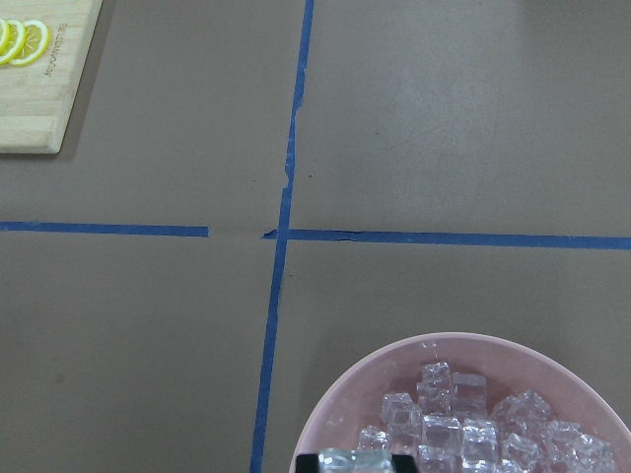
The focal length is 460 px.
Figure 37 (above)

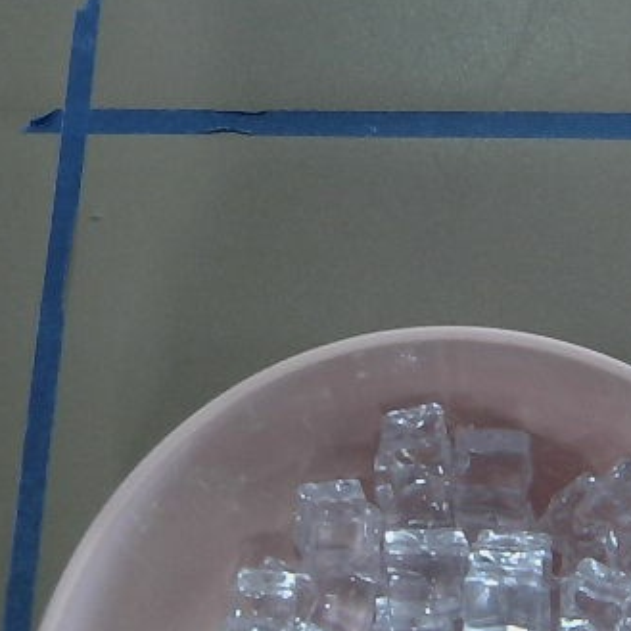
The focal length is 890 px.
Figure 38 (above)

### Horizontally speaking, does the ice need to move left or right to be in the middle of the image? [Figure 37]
Left.

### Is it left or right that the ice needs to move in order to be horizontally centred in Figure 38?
Left.

